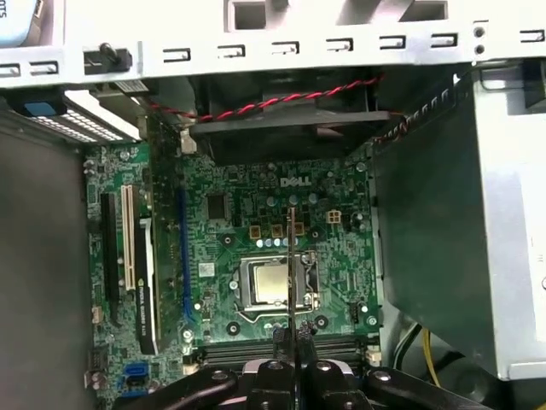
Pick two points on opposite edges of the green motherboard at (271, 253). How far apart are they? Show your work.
Real size ≈ 24.3 cm
Edges: (90, 268), (372, 246)
Size in pixels = sqrt((372 - 90)^2 + (268 - 246)^2) = 283 px
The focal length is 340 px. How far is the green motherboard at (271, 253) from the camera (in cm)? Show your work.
Depth = focal length * real size / size in pixels = 340 * 24.3 / 283 = 29.2 cm
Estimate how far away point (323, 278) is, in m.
0.291
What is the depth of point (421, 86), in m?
0.197
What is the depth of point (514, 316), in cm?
14.9
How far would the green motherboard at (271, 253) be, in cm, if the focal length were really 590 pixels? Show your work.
Depth = focal length * real size / size in pixels = 590 * 24.3 / 283 = 50.7 cm
